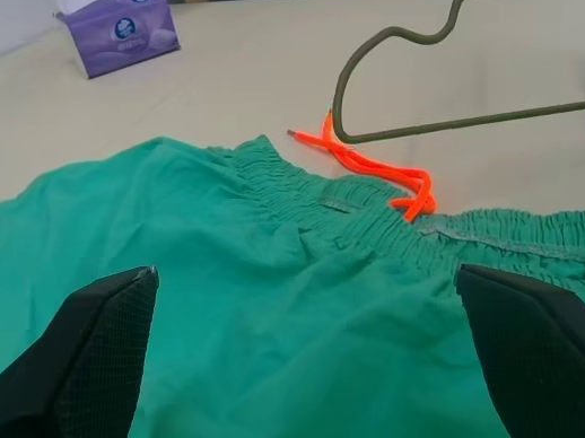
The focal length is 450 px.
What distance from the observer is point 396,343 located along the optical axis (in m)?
0.15

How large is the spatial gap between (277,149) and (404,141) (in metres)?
0.08

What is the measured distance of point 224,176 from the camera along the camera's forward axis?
0.842ft

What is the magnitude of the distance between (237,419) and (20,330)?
0.11m

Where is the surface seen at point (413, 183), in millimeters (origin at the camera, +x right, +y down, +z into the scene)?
(64, -19, 240)

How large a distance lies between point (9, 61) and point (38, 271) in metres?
0.58

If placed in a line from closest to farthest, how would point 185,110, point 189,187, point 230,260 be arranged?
point 230,260 < point 189,187 < point 185,110

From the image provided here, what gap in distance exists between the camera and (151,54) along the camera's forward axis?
0.54m

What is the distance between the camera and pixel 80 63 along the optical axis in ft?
1.69

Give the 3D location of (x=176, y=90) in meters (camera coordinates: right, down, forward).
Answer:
(-0.114, -0.127, 0.437)

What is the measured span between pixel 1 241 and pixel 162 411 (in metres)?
0.17

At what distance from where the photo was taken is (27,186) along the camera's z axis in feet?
1.05

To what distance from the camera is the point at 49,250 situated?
0.23m

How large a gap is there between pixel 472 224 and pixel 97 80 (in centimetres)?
45.7

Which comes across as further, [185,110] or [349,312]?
[185,110]

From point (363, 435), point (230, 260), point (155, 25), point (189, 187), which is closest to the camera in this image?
point (363, 435)

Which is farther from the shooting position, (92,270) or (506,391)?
(92,270)

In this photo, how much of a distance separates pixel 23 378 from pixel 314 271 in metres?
0.13

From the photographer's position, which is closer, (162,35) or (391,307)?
(391,307)

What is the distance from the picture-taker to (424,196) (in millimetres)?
227

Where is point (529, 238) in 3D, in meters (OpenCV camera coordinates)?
(0.101, 0.009, 0.192)

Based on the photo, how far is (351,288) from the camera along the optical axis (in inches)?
6.99

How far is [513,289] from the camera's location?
83 millimetres
